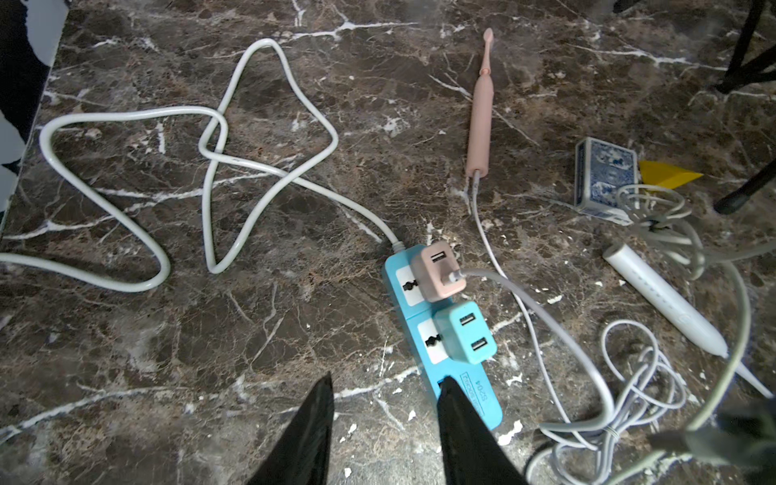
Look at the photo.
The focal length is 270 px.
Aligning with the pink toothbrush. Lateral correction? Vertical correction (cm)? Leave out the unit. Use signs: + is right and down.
11.3, -2.4

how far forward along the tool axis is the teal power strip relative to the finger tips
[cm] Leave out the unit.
12.8

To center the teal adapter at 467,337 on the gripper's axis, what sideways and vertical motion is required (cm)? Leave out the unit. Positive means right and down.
6.3, 6.5

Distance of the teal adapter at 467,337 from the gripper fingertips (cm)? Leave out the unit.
12.4

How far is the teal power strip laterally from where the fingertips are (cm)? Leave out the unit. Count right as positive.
3.2

